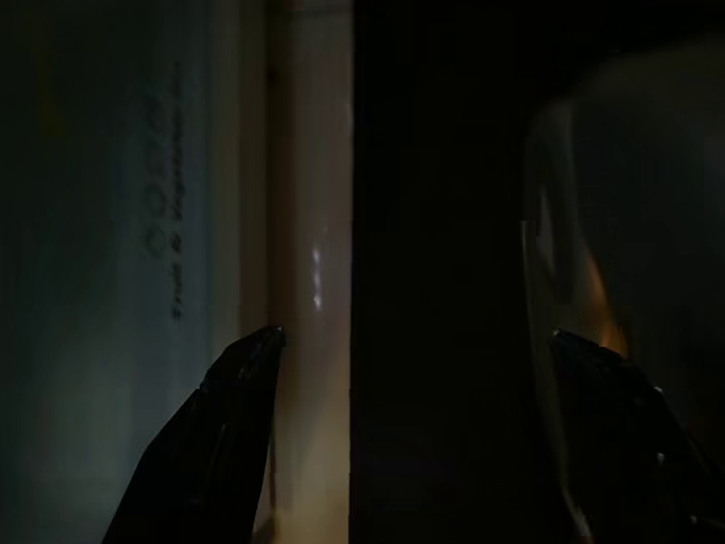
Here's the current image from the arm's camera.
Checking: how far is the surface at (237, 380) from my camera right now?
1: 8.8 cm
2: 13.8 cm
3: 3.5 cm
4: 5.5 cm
1

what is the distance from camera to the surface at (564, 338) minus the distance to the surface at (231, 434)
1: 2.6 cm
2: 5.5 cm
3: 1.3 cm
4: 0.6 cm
1

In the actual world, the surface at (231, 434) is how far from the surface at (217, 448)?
0.3 cm

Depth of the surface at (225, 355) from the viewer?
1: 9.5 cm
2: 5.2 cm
1

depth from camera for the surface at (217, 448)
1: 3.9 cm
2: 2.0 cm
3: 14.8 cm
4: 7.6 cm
4

